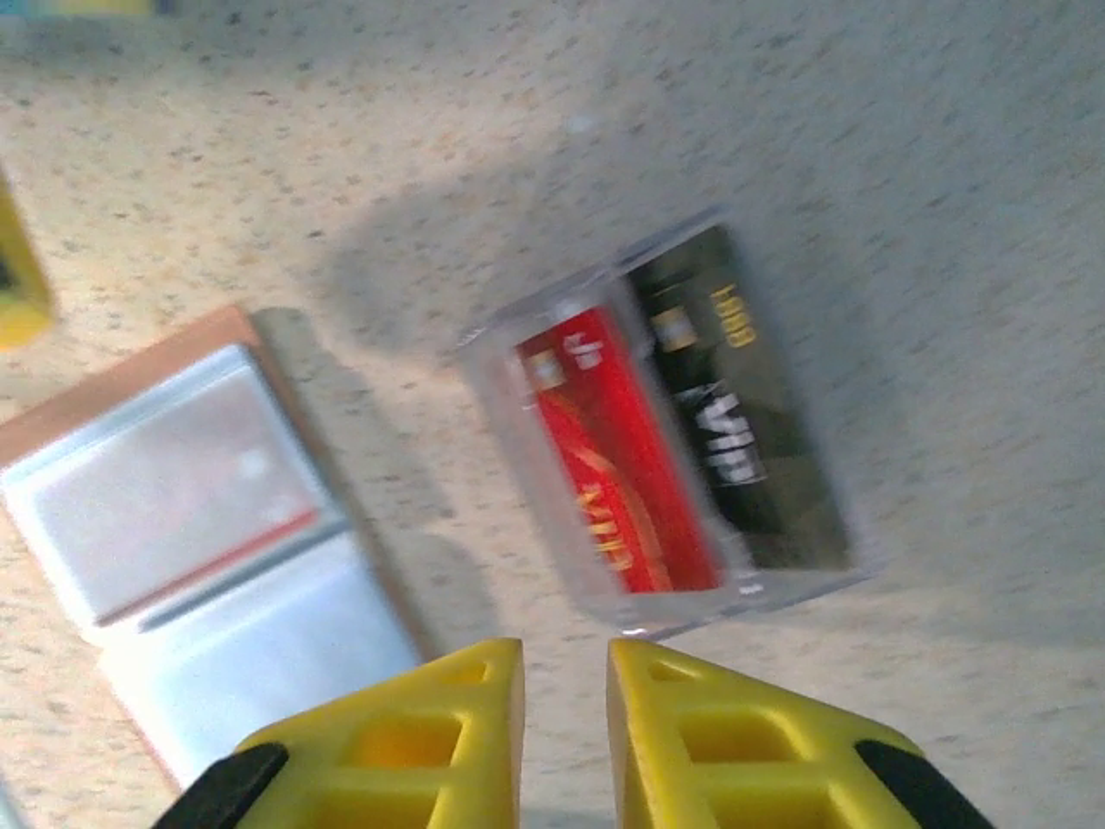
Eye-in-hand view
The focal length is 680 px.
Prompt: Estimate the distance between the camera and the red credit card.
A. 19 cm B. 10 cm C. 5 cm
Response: A.

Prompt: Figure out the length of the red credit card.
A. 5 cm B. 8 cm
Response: B.

